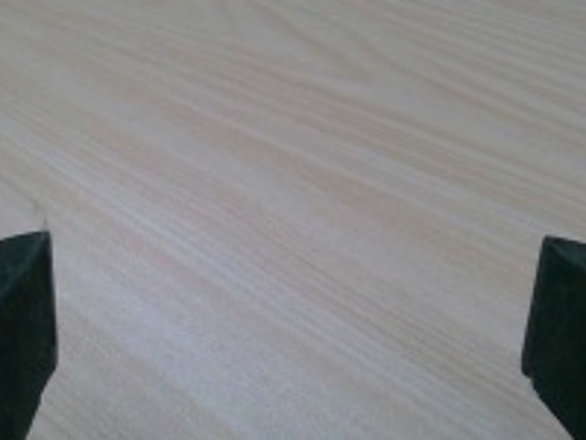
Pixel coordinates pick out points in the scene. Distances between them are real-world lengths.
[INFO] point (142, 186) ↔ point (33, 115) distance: 5.2 cm
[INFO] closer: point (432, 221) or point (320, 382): point (320, 382)
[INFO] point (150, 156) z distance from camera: 19.3 cm
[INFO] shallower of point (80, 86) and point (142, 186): point (142, 186)
